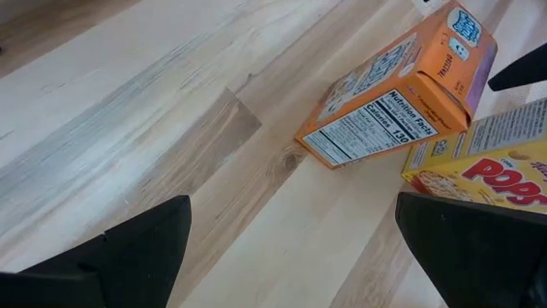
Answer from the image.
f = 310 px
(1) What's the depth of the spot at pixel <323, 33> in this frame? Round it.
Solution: Approx. 12 in.
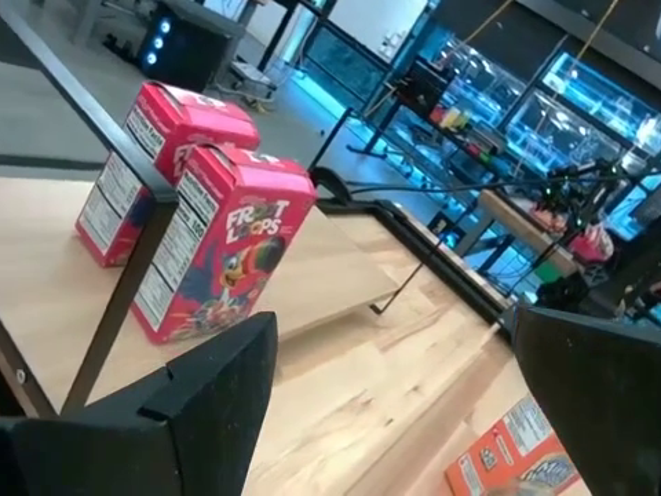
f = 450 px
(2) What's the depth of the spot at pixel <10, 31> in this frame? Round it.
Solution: Approx. 8 in.
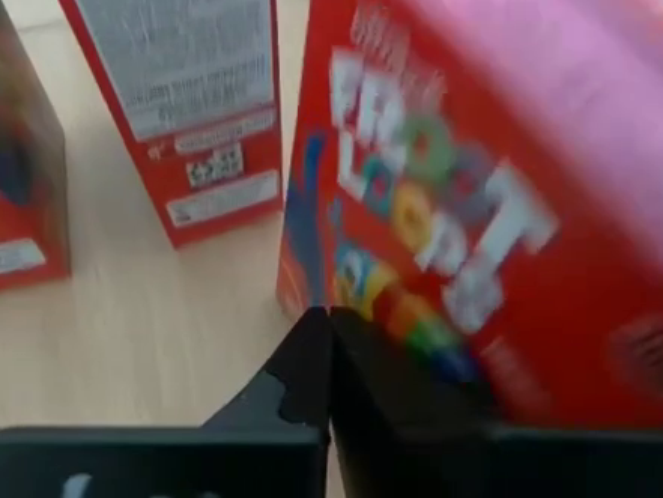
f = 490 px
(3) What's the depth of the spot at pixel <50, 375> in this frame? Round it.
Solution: Approx. 6 in.
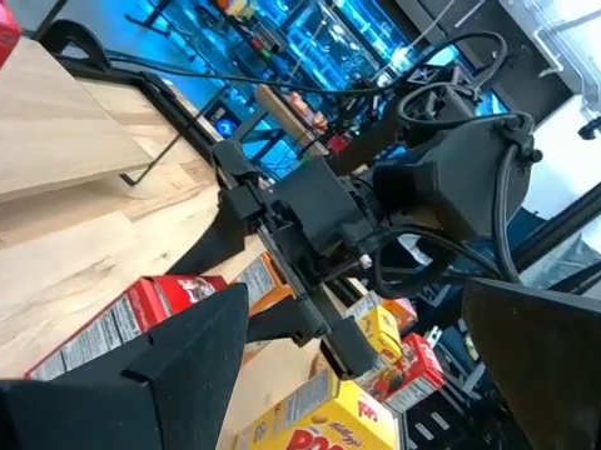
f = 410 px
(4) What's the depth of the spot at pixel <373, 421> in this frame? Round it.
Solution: Approx. 12 in.
